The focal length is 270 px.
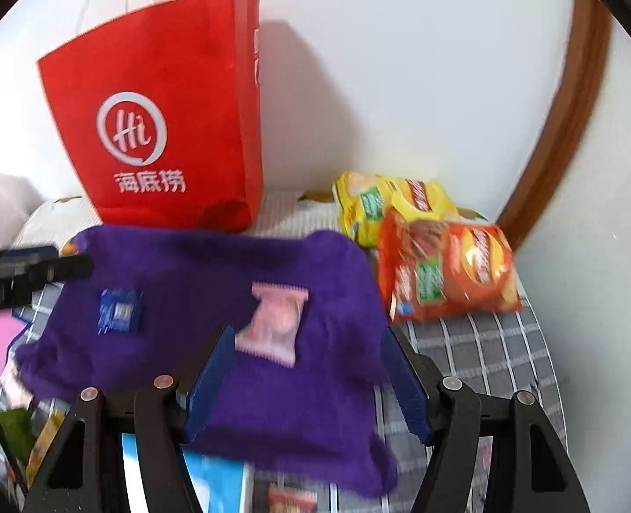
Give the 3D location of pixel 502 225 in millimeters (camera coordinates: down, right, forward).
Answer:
(-64, 384, 460)

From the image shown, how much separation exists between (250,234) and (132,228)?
0.150 metres

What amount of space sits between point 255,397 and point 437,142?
0.400 m

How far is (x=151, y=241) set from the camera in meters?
0.268

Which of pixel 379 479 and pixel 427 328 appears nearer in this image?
pixel 379 479

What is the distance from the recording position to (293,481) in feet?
0.533

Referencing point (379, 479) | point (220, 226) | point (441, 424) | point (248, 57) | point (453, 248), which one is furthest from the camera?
point (220, 226)

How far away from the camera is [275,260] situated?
0.276 metres

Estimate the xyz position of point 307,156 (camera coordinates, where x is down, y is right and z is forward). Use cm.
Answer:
(-14.2, -1.1, 36.6)

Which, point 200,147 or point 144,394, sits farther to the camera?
point 200,147

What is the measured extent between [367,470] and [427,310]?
0.524 feet

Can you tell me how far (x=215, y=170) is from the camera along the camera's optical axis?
0.794ft

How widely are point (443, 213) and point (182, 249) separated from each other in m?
0.321

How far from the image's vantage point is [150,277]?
258 millimetres

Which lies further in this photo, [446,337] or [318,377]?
[446,337]

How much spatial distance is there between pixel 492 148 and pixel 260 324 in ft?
1.417

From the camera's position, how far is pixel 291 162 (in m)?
0.371

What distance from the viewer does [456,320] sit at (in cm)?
26.8

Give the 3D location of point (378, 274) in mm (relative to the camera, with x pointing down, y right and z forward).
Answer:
(18, 63, 270)

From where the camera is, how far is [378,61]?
26.6 centimetres

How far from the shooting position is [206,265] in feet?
0.894

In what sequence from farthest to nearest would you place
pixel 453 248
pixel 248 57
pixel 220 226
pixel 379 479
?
pixel 220 226, pixel 453 248, pixel 248 57, pixel 379 479

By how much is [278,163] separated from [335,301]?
0.224 m
